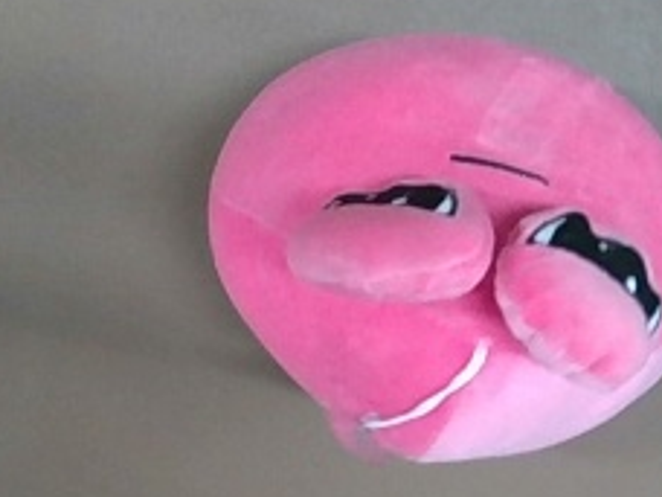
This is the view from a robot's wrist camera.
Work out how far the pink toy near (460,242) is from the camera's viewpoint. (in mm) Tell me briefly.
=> From the viewpoint of this photo, the pink toy near (460,242) is 319 millimetres away.
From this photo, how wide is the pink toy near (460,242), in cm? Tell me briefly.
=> The pink toy near (460,242) has a width of 15.5 centimetres.
